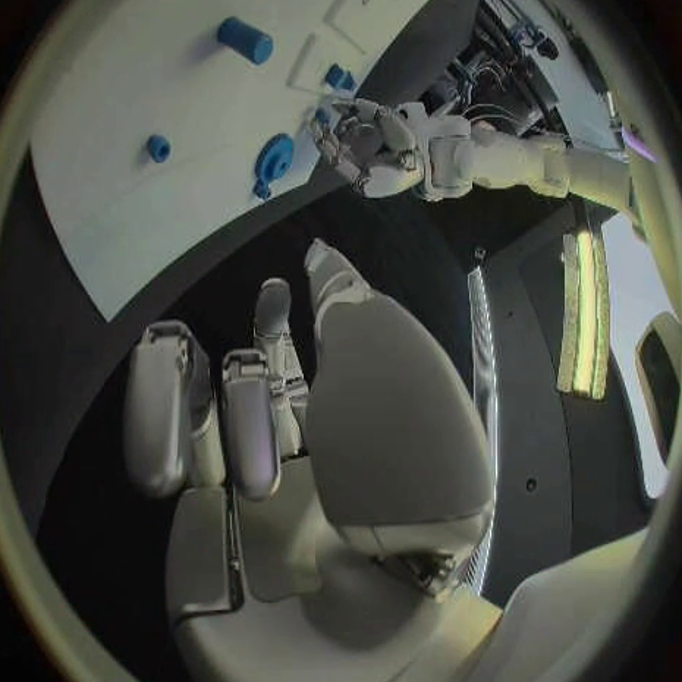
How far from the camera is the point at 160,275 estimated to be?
0.573ft

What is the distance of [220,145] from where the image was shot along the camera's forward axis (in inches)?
5.00

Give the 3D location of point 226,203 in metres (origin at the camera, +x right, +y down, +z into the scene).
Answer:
(-0.141, -0.138, 0.197)

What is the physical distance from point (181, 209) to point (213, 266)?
0.152m

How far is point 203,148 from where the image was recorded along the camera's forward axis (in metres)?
0.112

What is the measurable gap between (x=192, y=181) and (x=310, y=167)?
25.5cm

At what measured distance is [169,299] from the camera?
0.714 feet

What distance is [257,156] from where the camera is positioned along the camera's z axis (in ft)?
0.594

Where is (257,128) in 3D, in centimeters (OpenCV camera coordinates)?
(-8.5, -17.8, 14.7)

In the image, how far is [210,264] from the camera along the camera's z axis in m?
0.271

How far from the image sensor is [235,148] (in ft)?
0.477

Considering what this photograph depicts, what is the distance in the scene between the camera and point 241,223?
0.935 ft

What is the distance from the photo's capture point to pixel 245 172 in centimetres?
18.6

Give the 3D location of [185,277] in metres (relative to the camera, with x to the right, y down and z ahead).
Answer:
(-0.229, -0.074, 0.230)

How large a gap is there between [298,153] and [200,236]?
180mm
